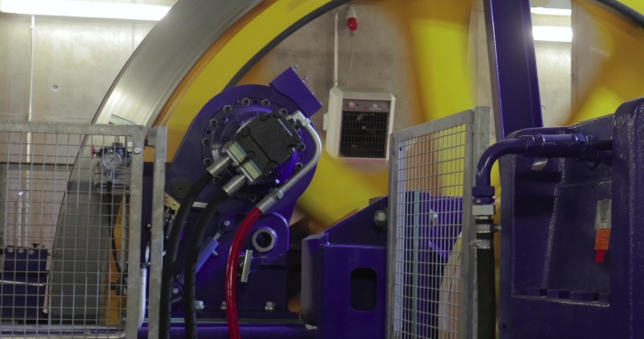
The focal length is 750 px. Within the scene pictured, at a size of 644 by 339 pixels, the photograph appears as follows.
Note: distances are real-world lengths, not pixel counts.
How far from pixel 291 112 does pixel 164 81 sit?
0.62 meters

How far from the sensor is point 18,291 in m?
2.23

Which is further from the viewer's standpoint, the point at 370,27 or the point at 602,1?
the point at 370,27

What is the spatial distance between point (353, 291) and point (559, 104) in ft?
12.9

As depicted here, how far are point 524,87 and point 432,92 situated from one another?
2.63ft

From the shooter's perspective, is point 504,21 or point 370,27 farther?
point 370,27

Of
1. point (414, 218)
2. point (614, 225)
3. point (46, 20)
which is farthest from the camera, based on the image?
point (46, 20)

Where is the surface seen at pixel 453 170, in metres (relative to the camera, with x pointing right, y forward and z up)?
(0.34, 1.99, 0.00)

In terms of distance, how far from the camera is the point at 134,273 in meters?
1.94

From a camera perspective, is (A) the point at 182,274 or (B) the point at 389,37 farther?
(B) the point at 389,37

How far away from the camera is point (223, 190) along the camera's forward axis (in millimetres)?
2223

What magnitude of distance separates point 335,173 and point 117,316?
1184mm

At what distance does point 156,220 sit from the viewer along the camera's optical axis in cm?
199

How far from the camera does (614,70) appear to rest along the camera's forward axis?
3459mm

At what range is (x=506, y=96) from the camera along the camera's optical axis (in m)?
2.56

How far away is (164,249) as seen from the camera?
2.41 metres

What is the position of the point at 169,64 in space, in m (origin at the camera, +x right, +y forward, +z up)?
(-0.58, 2.84, 0.40)

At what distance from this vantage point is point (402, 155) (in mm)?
2219

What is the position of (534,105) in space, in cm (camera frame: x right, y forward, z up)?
(72, 260, 22)

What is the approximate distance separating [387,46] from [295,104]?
302cm

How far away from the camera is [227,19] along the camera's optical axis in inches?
114

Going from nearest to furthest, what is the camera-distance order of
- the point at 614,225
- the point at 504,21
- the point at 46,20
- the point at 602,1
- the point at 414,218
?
the point at 614,225
the point at 414,218
the point at 504,21
the point at 602,1
the point at 46,20

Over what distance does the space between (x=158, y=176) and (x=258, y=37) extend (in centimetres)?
108
